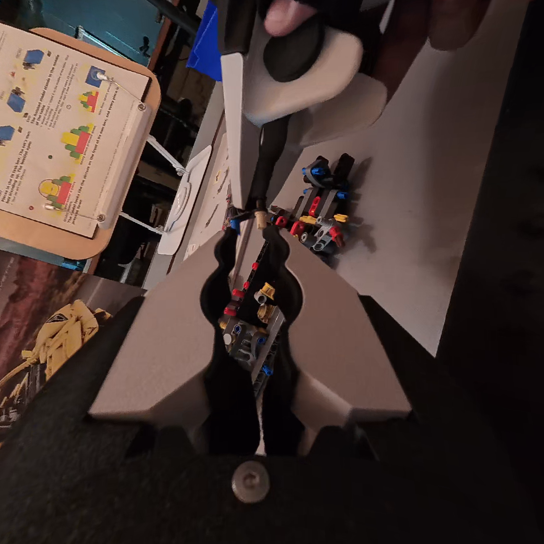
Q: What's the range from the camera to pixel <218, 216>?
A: about 424mm
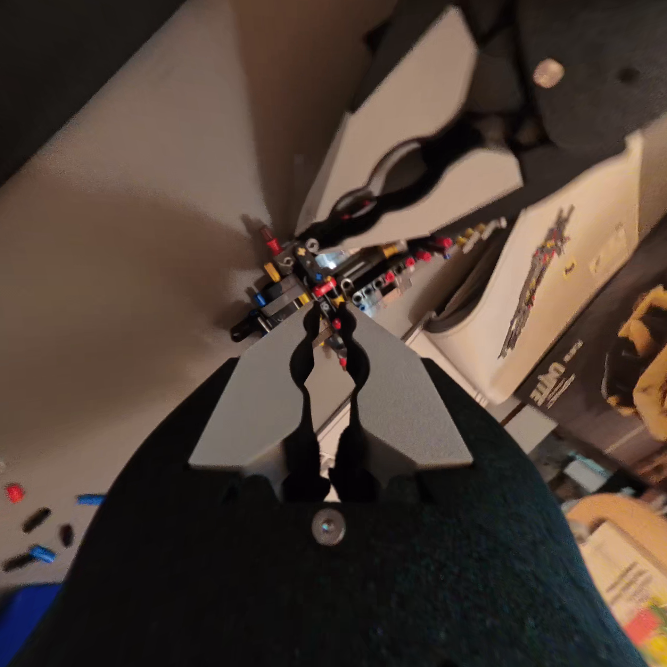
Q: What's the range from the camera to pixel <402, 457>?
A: about 65mm
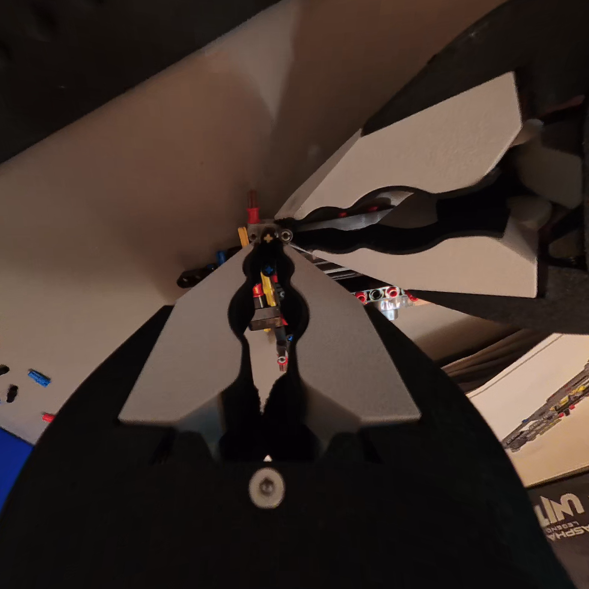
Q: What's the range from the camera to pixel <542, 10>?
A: about 65mm
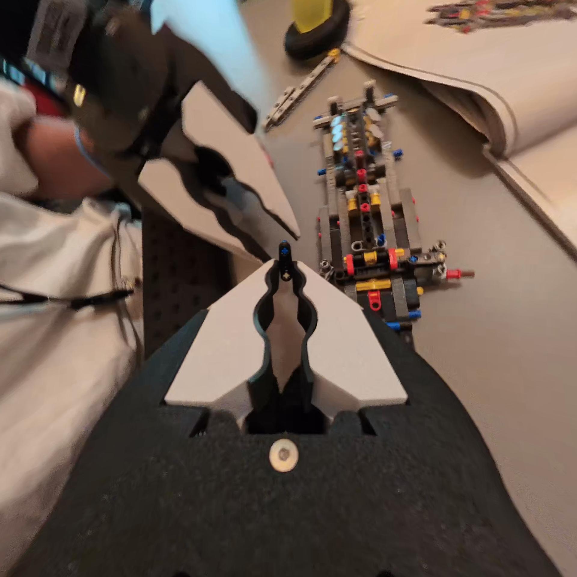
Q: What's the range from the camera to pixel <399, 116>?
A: about 216mm
